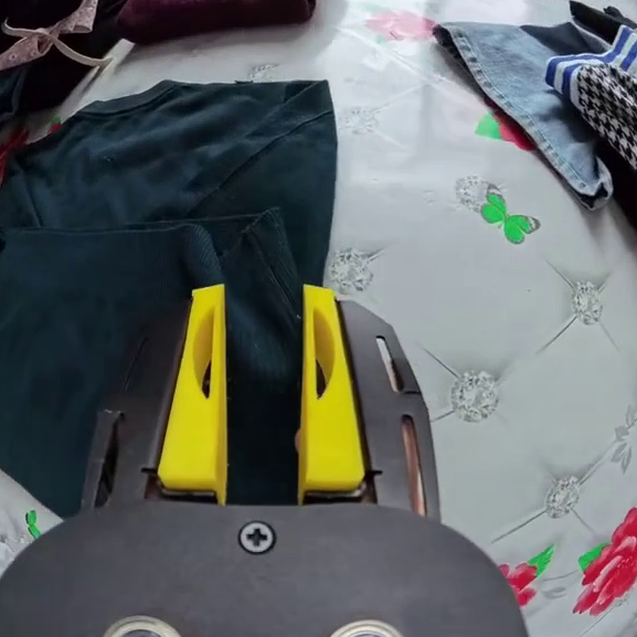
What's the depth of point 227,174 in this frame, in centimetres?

22.6 cm.

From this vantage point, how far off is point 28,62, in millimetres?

210 mm.

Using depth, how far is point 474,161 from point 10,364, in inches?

19.3 in.

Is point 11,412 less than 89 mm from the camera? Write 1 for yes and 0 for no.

0

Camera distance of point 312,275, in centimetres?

20.5 cm.

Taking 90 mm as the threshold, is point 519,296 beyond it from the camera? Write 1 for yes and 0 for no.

1

